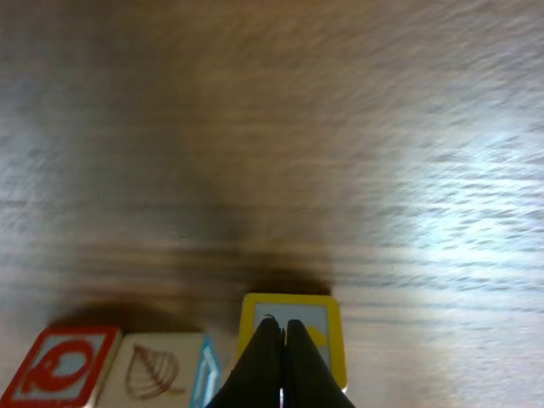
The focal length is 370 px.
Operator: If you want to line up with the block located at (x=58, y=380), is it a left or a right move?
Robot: left
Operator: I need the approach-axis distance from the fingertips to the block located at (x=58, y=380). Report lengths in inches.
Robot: 0.4
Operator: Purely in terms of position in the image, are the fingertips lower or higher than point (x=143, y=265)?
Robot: lower
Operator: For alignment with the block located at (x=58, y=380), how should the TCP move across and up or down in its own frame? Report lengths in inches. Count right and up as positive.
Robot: -2.8, -1.1
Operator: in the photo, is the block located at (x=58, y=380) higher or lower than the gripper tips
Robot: lower
